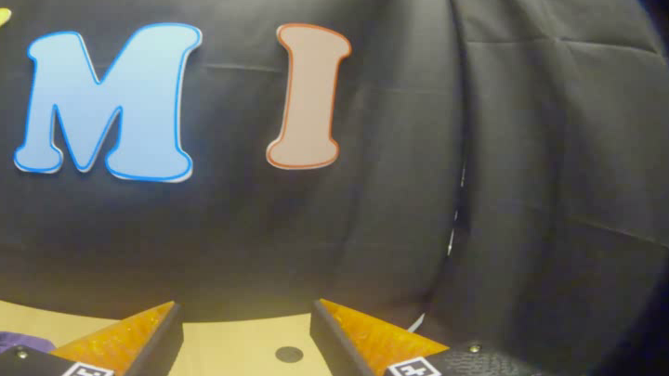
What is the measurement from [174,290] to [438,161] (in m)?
0.627

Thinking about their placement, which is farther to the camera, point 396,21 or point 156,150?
point 396,21

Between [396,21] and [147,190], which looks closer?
[147,190]

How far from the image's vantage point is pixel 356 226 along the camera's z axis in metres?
0.637

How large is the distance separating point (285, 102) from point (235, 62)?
11.5 centimetres

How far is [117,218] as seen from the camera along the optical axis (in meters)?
0.410

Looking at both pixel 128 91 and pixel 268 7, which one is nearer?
pixel 128 91

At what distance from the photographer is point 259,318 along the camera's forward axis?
1.767ft

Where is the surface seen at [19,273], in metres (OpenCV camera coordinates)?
(-0.562, 0.193, 0.317)

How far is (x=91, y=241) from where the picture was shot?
392 millimetres

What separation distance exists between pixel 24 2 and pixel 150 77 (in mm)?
345

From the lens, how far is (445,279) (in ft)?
2.274

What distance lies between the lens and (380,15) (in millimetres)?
577

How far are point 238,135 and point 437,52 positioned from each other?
1.651 feet

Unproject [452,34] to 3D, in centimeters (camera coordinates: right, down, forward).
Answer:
(31.9, -39.9, 61.7)

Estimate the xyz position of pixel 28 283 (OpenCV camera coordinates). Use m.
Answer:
(-0.552, 0.218, 0.328)

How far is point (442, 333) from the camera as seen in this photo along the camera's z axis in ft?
2.161

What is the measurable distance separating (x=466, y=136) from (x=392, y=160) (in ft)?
0.663

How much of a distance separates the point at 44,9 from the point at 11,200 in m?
0.407

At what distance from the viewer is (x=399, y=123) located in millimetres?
630

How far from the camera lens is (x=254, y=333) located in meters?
0.452
